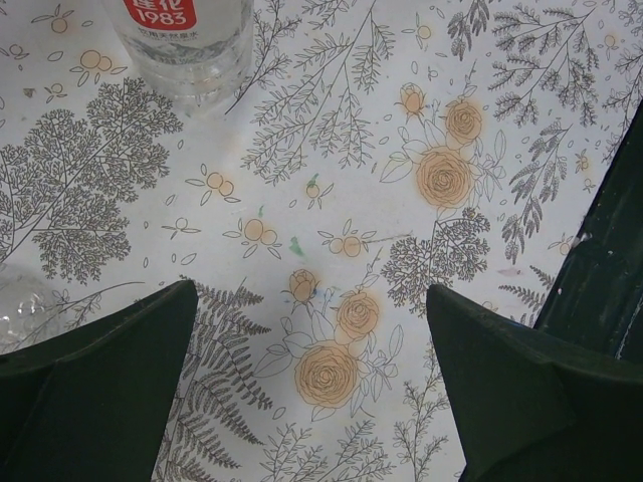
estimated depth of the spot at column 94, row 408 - 0.08 m.
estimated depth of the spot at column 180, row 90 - 0.20 m.
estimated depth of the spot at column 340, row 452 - 0.24 m.
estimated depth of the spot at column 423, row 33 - 0.26 m.
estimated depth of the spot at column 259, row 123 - 0.24 m.
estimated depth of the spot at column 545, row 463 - 0.08 m.
